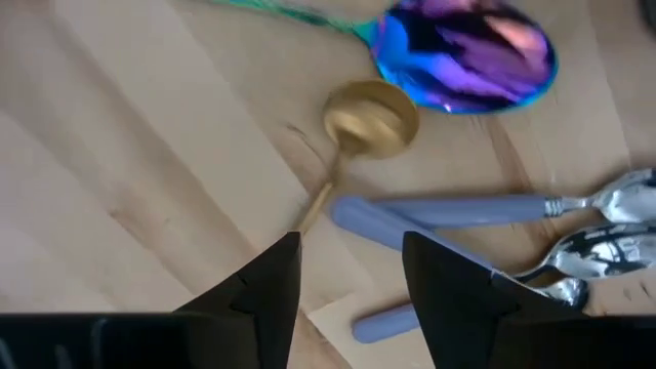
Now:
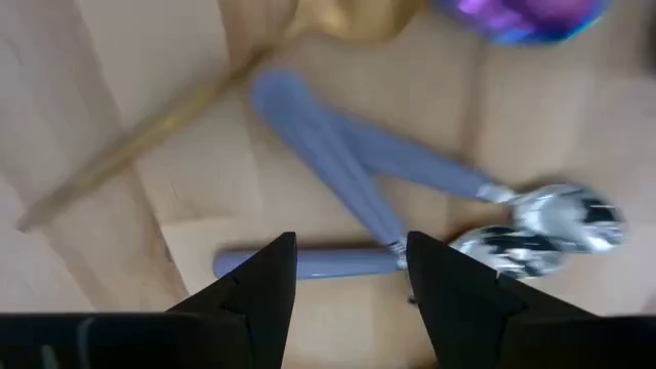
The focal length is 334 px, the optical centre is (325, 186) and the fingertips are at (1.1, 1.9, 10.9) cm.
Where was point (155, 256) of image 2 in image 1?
[310, 336]
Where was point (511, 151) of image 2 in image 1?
[564, 162]
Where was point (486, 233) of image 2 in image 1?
[568, 242]
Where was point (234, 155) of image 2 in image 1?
[336, 253]
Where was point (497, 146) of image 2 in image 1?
[547, 164]
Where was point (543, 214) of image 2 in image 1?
[625, 205]
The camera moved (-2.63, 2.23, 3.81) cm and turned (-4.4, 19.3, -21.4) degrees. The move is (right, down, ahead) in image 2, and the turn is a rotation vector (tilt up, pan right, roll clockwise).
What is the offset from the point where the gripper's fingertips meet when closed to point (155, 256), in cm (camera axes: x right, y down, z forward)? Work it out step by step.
In image 1: (310, 336)
Lens distortion: small
Without the rotation = (310, 336) rotated by (4.4, -19.3, 21.4) degrees = (141, 282)
Shift in y = 282 - 256 = 26 px
Pixels from centre = 282 - 186 = 96 px
Depth = (focal length × move down - pixels from centre × move ahead) / shift = (334 × 2.23 - 96 × 3.81) / 26 = (744.82 - 365.76) / 26 = 379.06 / 26 = 14.6 cm
Right of the camera = (x - centre x) × depth / focal length = (155 - 325) × 14.6 / 334 = -7.4 cm
Down from the camera = (y - centre y) × depth / focal length = (256 - 186) × 14.6 / 334 = 3.1 cm
Offset = (right, down, depth) - fingertips = (-7.4, 3.1, 14.6) - (1.1, 1.9, 10.9) = (-8.5, 1.2, 3.7) cm
Is that point where the fingertips would close? no
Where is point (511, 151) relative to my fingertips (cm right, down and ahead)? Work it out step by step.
In image 1: (564, 162)
Lens distortion: small
Without the rotation = (564, 162) rotated by (4.4, -19.3, 21.4) degrees = (423, 199)
Shift in x = 423 - 511 = -88 px
Pixels from centre = 423 - 325 = 98 px
Depth = (focal length × move right - pixels from centre × move ahead) / shift = (334 × (-2.63) - 98 × 3.81) / (-88) = (-878.42 - 373.38) / (-88) = -1251.8 / (-88) = 14.2 cm
Right of the camera = (x - centre x) × depth / focal length = (511 - 325) × 14.2 / 334 = 7.9 cm
Down from the camera = (y - centre y) × depth / focal length = (151 - 186) × 14.2 / 334 = -1.5 cm
Offset = (right, down, depth) - fingertips = (7.9, -1.5, 14.2) - (1.1, 1.9, 10.9) = (6.8, -3.4, 3.3) cm
Is that point where the fingertips would close? no
